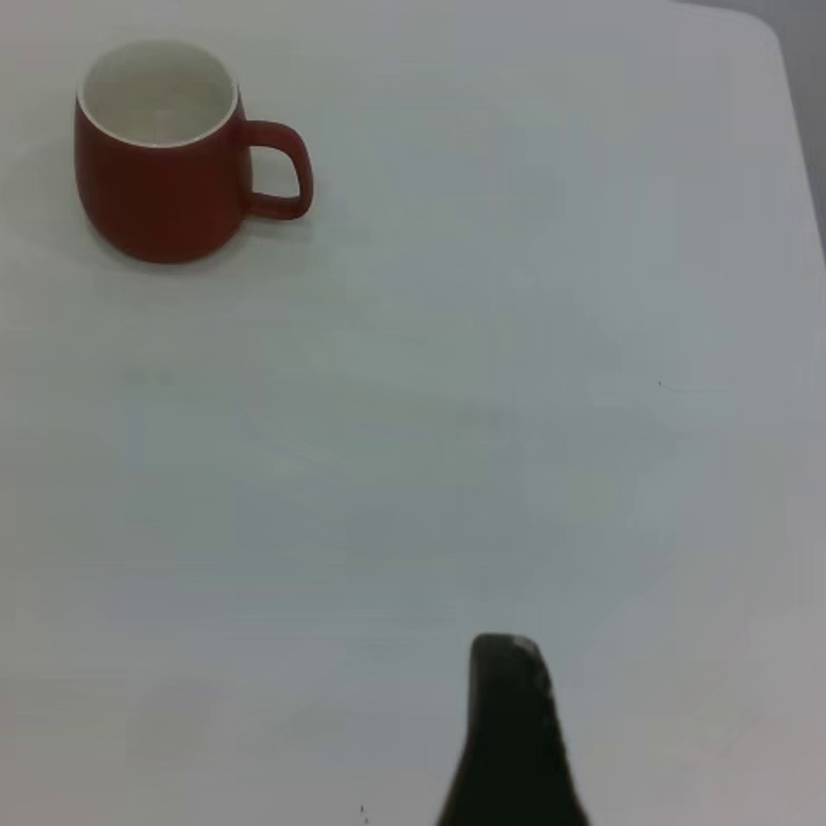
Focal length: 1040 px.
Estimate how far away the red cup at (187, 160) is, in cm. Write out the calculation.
Actual size ≈ 11.3 cm
Edges: (138, 42), (223, 246)
Size in pixels = √((223 - 138)² + (246 - 42)²) = 221 px
Distance = focal length × actual size / size in pixels = 1040 × 11.3 / 221 = 53.2 cm
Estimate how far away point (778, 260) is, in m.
0.624
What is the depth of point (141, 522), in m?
0.504
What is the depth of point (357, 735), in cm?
46.4
